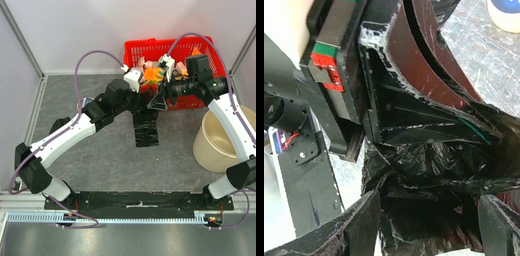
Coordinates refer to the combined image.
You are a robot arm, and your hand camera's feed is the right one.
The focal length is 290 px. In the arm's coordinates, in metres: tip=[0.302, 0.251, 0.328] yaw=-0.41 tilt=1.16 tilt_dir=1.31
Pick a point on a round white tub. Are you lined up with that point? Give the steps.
Round white tub: pixel (519, 4)
Spot straight below the gripper: (448, 206)
Offset right in the picture ≈ 0.065 m
Offset up in the picture ≈ 0.344 m
Picture right, in the arm's axes = (cos(yaw), sin(yaw)) = (cos(-0.41), sin(-0.41)) = (0.917, -0.399)
Picture up, in the arm's axes = (-sin(yaw), cos(yaw)) = (0.399, 0.917)
Move = offset right × picture right + offset up × picture up = 0.065 × (0.917, -0.399) + 0.344 × (0.399, 0.917) = (0.197, 0.290) m
Goal = tip + move = (0.302, 0.251) + (0.197, 0.290) = (0.499, 0.541) m
Length of the move = √(0.197² + 0.290²) = 0.351 m
Lined up (within 0.02 m)? 0.351 ≥ 0.02, so no
